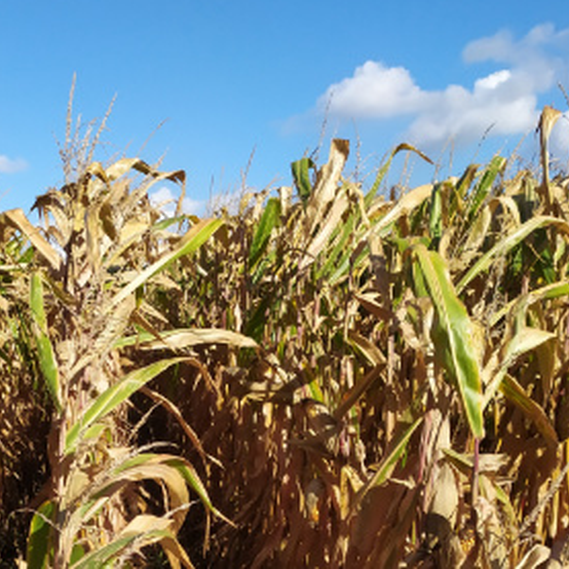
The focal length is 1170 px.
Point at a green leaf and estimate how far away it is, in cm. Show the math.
Location: (452, 335)
Endpoints: (422, 245), (481, 436)
Size in pixels = √((481 - 422)² + (436 - 245)²) = 200 px
Real size ≈ 45.0 cm
Distance from the camera = focal length × real size / size in pixels = 1170 × 45.0 / 200 = 263.2 cm
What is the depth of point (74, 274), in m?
3.28
